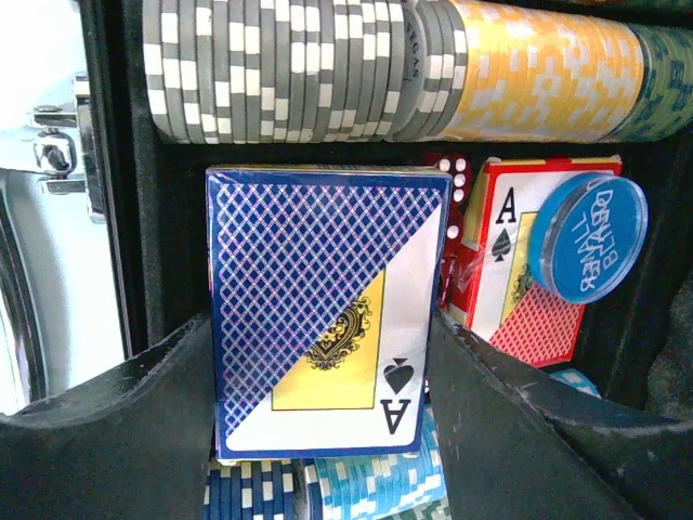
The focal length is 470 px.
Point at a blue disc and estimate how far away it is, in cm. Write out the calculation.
Location: (590, 219)
Endpoints: (565, 300), (608, 174)
Size in the image = sqrt((608 - 565)^2 + (300 - 174)^2) = 133 px
True size: about 4.9 cm
Distance from the camera = focal length * true size / size in the image = 470 * 4.9 / 133 = 17.3 cm
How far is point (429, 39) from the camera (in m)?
0.115
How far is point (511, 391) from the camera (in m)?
0.079
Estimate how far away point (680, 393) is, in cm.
20.1
